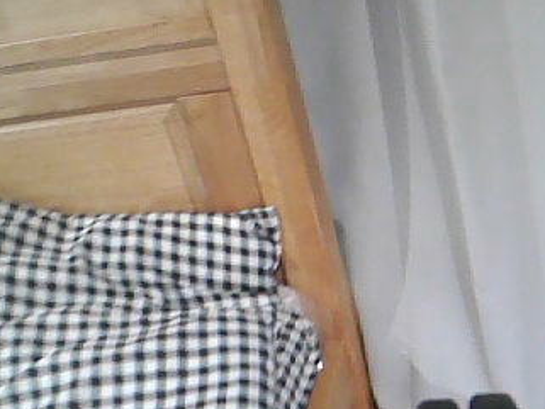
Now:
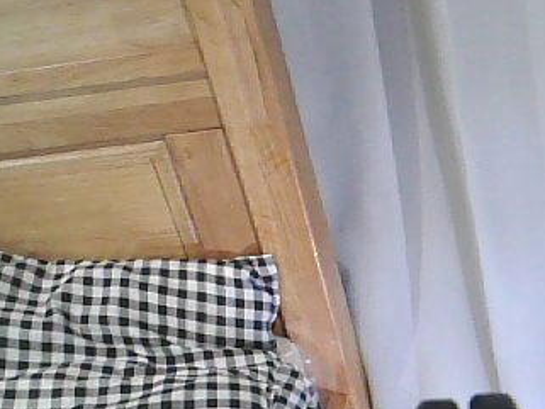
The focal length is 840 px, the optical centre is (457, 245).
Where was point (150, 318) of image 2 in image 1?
[164, 264]
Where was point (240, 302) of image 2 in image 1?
[245, 251]
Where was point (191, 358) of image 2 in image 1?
[201, 300]
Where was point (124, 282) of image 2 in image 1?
[140, 233]
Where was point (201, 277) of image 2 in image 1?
[209, 228]
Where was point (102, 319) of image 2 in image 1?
[121, 266]
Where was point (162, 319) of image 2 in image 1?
[174, 266]
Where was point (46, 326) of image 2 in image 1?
[70, 271]
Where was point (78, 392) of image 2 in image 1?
[102, 326]
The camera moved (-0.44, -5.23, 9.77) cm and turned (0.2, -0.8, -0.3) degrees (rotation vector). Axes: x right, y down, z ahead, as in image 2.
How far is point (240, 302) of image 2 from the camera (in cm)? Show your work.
In image 1: (245, 251)
Lens distortion: small
Without the rotation = (245, 251) rotated by (-0.2, 0.8, 0.3) degrees = (257, 253)
Shift in y = 253 - 302 = -49 px
Pixels from centre = 253 - 245 = 8 px
Depth = (focal length * move down - pixels from centre * move ahead) / shift = (840 * (-5.23) - 8 * 9.77) / (-49) = (-4393.2 - 78.16) / (-49) = -4471.36 / (-49) = 91.3 cm
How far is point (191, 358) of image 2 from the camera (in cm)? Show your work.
In image 1: (201, 300)
Lens distortion: small
Without the rotation = (201, 300) rotated by (-0.2, 0.8, 0.3) degrees = (213, 301)
Shift in y = 301 - 358 = -57 px
Pixels from centre = 301 - 245 = 56 px
Depth = (focal length * move down - pixels from centre * move ahead) / shift = (840 * (-5.23) - 56 * 9.77) / (-57) = (-4393.2 - 547.12) / (-57) = -4940.32 / (-57) = 86.7 cm
